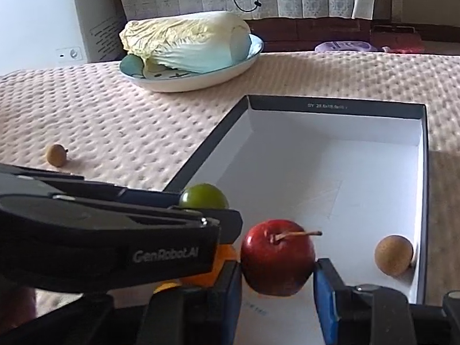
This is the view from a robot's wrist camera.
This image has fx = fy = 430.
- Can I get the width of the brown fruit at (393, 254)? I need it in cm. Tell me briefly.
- Around 2.4cm across.
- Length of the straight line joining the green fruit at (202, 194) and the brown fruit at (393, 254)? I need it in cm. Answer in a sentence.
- It's about 11.6cm.
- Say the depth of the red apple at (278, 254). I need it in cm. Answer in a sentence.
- The depth is 13.6cm.
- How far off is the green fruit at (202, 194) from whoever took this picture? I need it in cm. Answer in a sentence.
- It's roughly 23.3cm from the lens.
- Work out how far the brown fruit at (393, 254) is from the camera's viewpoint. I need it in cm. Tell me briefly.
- Roughly 24.2cm.
